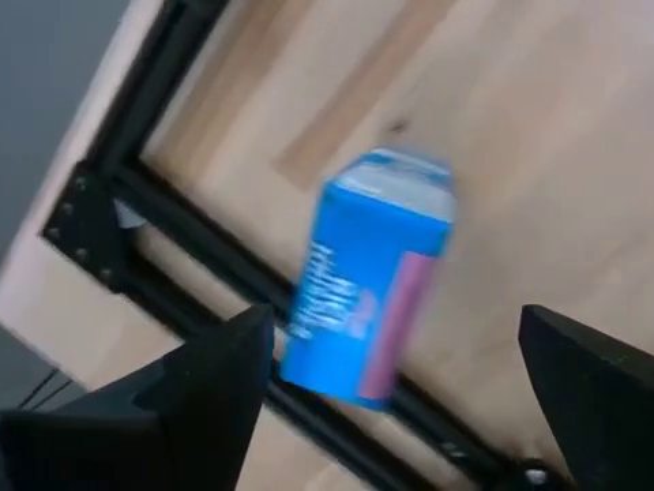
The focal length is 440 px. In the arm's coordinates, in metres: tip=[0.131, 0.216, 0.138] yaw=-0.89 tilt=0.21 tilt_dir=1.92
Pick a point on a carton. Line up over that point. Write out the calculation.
Carton: at (367, 278)
Spot straight below the gripper: (413, 287)
Error right in the picture ≈ -0.015 m
Error up in the picture ≈ 0.003 m
Picture right, in the arm's axes = (cos(yaw), sin(yaw)) = (cos(-0.89), sin(-0.89)) = (0.629, -0.777)
Picture up, in the arm's axes = (-sin(yaw), cos(yaw)) = (0.777, 0.629)
Move = error right · picture right + error up · picture up = -0.015 · (0.629, -0.777) + 0.003 · (0.777, 0.629) = (-0.007, 0.014) m
Goal = tip + move = (0.131, 0.216) + (-0.007, 0.014) = (0.124, 0.230) m
Length of the move = √((-0.007)² + 0.014²) = 0.016 m
Lined up already (within 0.02 m)? 0.016 < 0.02, so yes
